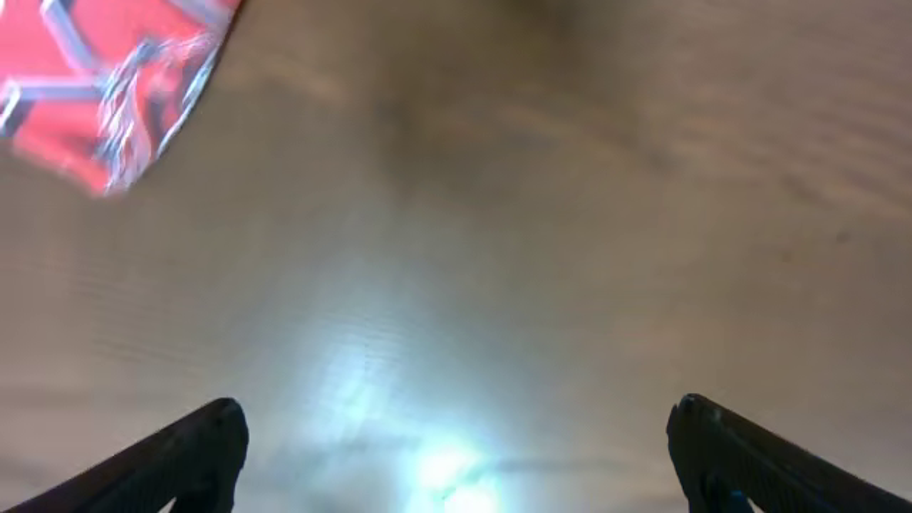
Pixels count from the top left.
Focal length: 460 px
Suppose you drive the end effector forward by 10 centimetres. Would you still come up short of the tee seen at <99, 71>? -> yep
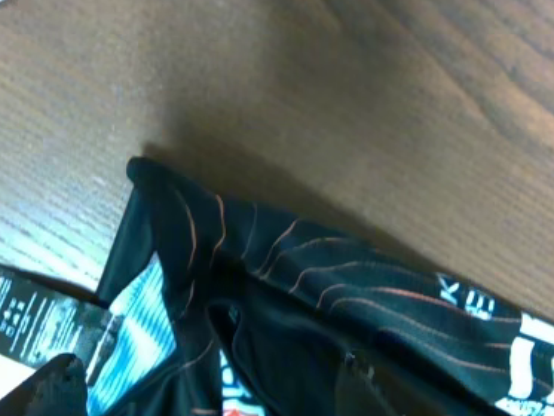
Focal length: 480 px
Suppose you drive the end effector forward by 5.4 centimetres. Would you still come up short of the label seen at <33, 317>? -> yep
